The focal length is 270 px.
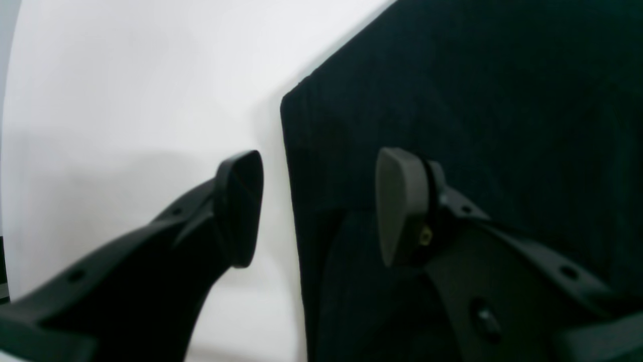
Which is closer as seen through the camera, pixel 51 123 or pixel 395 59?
pixel 395 59

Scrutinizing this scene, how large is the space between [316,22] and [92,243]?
0.242 metres

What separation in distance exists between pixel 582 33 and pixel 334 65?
0.136 metres

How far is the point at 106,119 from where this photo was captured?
216 millimetres

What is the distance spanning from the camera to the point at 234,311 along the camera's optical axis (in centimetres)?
18.9

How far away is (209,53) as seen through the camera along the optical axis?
194 mm

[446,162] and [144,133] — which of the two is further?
[144,133]

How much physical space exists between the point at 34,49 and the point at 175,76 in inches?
6.18

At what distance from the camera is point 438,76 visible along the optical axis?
6.03 inches

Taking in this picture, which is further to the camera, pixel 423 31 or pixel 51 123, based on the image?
pixel 51 123

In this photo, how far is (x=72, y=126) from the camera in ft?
0.737

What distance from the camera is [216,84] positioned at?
0.193m

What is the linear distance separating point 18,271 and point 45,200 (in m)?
0.074

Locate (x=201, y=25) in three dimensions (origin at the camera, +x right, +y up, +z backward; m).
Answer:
(-0.091, 0.114, -0.196)

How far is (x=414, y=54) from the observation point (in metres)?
0.163

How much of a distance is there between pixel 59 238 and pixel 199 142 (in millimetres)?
158

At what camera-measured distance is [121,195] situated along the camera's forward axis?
0.696 feet

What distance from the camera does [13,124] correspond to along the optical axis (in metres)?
0.242

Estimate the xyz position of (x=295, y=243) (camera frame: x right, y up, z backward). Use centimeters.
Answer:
(-1.9, -3.7, -16.8)

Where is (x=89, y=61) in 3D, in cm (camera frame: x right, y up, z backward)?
(-19.5, 10.0, -22.1)

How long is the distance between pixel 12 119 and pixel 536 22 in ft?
1.365
